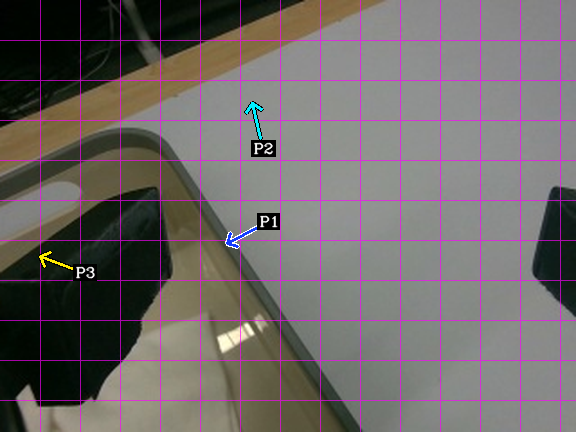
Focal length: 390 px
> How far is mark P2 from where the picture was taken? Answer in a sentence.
That's 36.6 centimeters.
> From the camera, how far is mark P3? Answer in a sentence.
It's about 6.6 centimeters away.
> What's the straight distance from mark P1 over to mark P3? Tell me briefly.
Roughly 10.9 centimeters.
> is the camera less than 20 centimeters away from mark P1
yep
